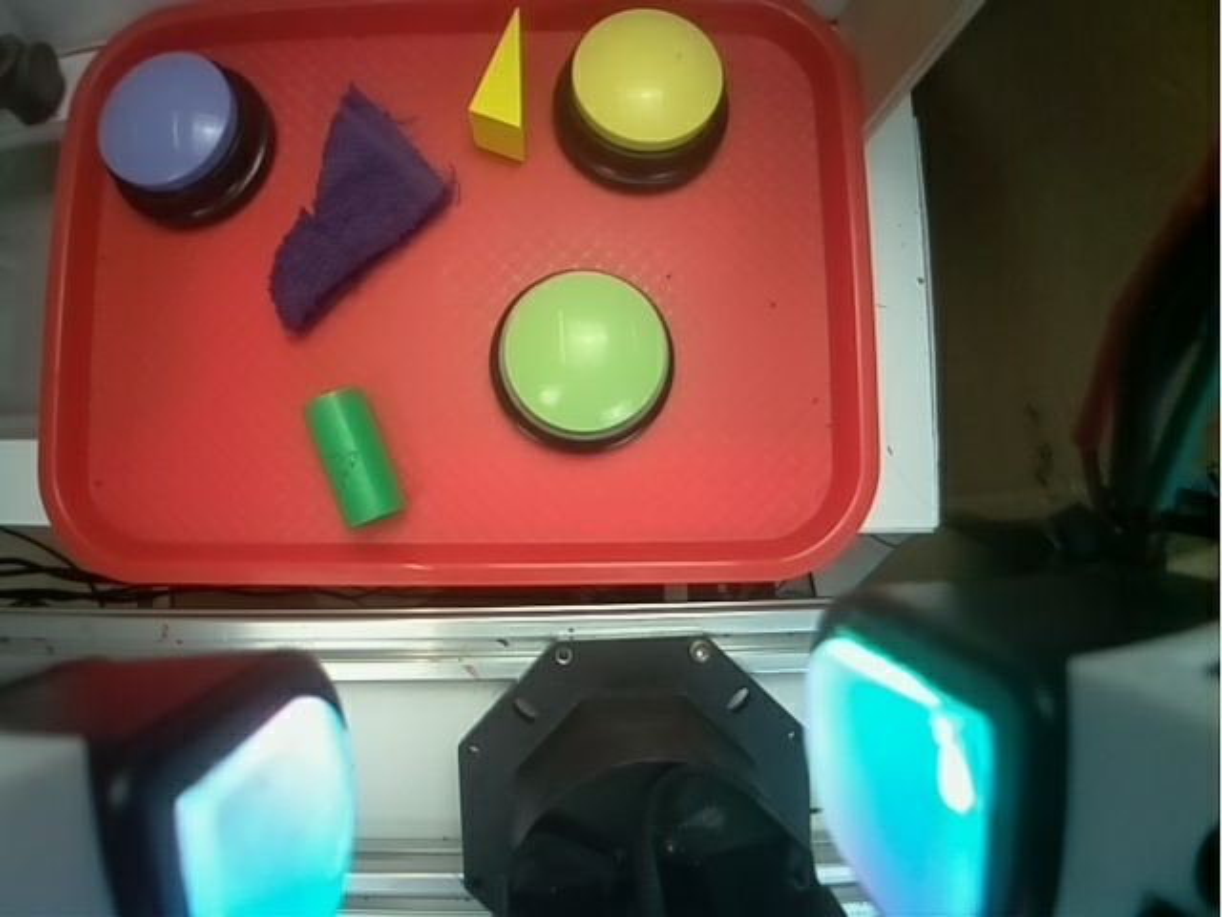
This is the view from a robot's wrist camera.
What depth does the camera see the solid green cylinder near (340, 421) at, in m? 0.272
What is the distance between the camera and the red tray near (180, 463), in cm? 29.7
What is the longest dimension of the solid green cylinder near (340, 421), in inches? 2.3
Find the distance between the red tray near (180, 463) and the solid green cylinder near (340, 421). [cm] 9.4
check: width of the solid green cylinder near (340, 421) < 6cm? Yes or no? yes
